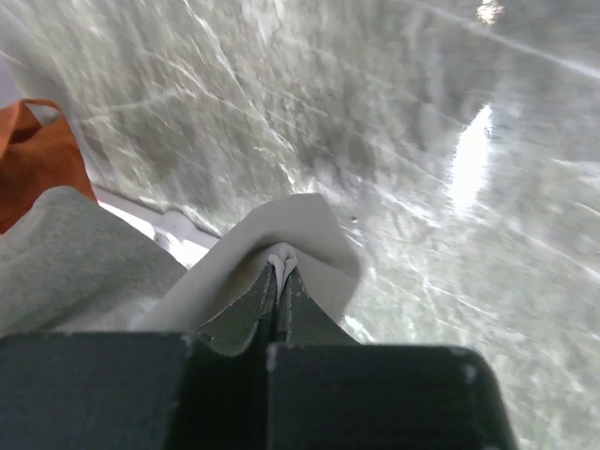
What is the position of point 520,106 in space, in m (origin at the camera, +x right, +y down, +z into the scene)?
(0.102, -0.055, 0.166)

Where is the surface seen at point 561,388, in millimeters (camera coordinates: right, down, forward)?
(182, 112, 251)

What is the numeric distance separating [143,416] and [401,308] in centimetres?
28.6

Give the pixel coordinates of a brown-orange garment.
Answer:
[37,159]

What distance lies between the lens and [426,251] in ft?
0.807

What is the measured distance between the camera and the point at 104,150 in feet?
1.352

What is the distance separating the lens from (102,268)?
0.278 metres

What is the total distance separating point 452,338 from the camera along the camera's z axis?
0.282 meters

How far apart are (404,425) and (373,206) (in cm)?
22.6

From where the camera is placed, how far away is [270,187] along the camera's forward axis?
29.4cm

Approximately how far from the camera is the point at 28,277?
0.794 ft

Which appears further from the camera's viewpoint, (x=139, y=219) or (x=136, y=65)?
(x=139, y=219)

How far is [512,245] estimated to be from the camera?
0.686 feet

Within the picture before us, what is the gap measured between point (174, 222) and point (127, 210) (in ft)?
0.300

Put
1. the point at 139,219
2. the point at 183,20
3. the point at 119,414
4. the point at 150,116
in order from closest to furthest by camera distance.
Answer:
the point at 119,414 < the point at 183,20 < the point at 150,116 < the point at 139,219

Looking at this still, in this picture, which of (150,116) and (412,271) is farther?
(150,116)

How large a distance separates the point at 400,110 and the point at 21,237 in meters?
0.270

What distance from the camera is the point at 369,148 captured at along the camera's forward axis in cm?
22.3
